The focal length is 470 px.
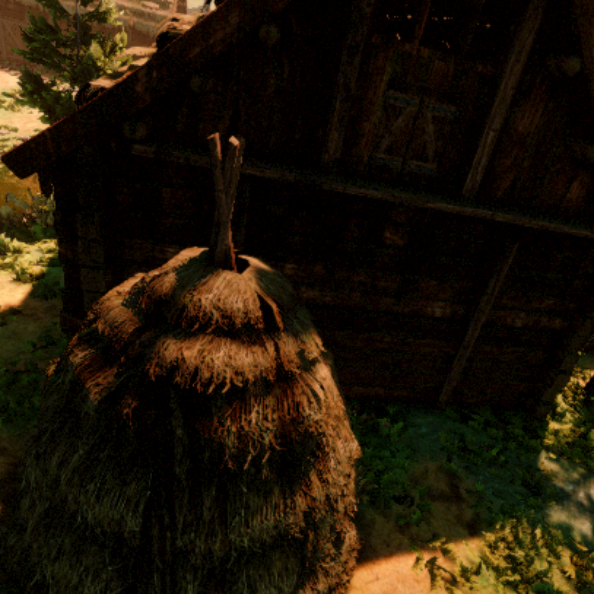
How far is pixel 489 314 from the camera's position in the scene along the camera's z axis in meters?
7.48

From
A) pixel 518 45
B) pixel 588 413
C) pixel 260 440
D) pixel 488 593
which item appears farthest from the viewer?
pixel 588 413

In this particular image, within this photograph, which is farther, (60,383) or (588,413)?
(588,413)

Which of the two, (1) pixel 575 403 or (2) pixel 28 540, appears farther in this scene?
(1) pixel 575 403

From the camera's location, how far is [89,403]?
336 cm

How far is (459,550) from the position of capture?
5.49 meters

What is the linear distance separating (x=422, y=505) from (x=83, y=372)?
15.5 feet

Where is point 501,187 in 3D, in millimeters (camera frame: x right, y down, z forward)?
(3051, -1588, 6795)

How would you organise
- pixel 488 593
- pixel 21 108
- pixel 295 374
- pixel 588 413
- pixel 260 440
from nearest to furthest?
1. pixel 260 440
2. pixel 295 374
3. pixel 488 593
4. pixel 588 413
5. pixel 21 108

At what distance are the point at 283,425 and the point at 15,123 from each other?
22.7 meters

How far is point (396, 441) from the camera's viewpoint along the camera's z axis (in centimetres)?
715

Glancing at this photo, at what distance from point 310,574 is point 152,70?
5267 mm

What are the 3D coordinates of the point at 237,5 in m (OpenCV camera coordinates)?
(-0.56, -2.90, 5.10)

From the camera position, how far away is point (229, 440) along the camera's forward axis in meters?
3.25

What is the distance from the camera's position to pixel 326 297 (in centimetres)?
707

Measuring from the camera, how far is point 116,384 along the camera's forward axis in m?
3.35

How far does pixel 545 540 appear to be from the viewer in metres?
5.98

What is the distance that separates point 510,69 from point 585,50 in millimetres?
849

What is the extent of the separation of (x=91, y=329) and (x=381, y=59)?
15.1 ft

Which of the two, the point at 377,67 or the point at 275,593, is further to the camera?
the point at 377,67

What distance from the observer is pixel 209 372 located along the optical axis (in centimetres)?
326

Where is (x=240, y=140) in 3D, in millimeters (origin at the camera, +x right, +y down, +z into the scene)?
(-368, -1060, 3426)

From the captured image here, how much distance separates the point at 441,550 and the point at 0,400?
19.7 feet
